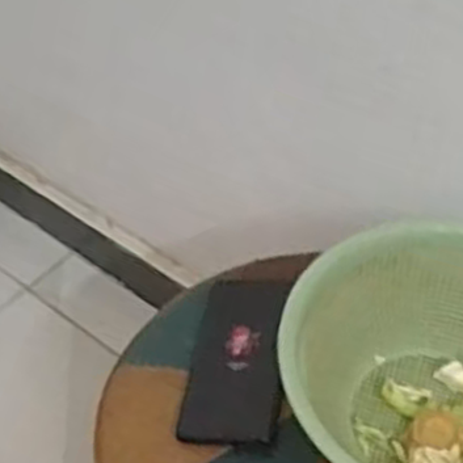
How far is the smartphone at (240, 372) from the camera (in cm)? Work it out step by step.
Opposite edges: (238, 279), (226, 444)
Actual span across the view ≈ 13.1 cm
Span in the image = √((238 - 226)² + (444 - 279)²) = 165 px
Focal length ≈ 950 px
Depth = focal length · actual span / span in the image = 950 · 13.1 / 165 = 75.4 cm
